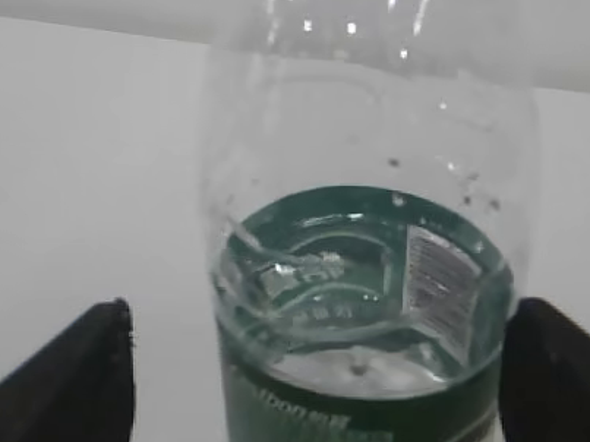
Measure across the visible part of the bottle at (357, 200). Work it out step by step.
True size ≈ 13.4 cm
Edges: (202, 200), (532, 200)
Size in the image = 532 - 202 = 330 px
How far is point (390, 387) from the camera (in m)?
0.116
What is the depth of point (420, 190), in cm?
29.9
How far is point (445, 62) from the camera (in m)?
0.406
